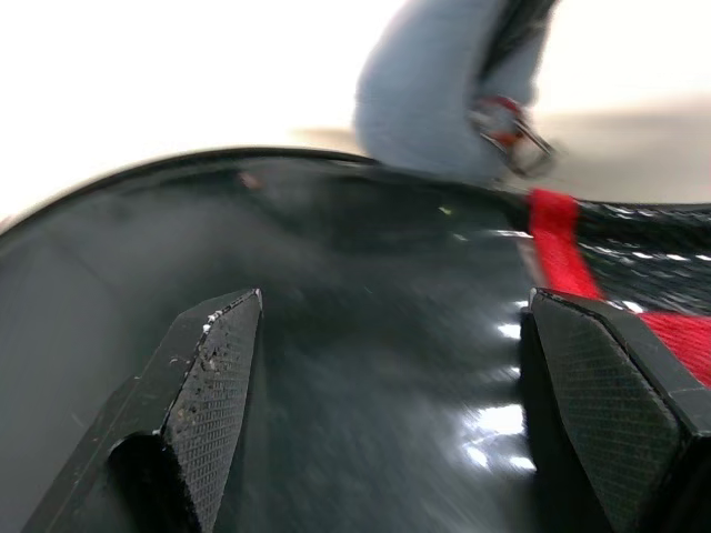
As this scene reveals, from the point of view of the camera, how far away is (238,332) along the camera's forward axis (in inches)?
3.47

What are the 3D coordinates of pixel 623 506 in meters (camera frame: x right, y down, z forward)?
(0.041, 0.037, 0.066)

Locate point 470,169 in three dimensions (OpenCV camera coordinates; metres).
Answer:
(0.034, -0.030, 0.131)

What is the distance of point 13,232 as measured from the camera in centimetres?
13.8

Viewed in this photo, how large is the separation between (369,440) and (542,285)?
2.34 inches

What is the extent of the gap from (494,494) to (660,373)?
0.043m

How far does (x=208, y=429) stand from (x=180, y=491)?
10mm

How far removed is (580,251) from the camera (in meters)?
0.118

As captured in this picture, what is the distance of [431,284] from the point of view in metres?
0.116

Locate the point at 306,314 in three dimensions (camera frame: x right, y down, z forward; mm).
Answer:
(-13, 12, 112)

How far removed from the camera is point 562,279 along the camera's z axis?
114 millimetres

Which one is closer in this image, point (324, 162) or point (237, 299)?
point (237, 299)

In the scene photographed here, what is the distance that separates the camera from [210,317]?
76 millimetres

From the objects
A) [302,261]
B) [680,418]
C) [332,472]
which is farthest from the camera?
[302,261]

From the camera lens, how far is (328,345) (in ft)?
0.350

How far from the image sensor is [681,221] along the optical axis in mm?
117

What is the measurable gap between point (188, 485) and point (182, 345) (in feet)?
0.067

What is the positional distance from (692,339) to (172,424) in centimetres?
10.8

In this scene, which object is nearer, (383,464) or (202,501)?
(202,501)

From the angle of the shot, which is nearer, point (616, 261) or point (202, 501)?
point (202, 501)

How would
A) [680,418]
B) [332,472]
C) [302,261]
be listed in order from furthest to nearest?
[302,261] > [332,472] > [680,418]

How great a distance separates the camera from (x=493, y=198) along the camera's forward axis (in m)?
0.130

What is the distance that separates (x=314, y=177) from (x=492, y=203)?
2.16 inches
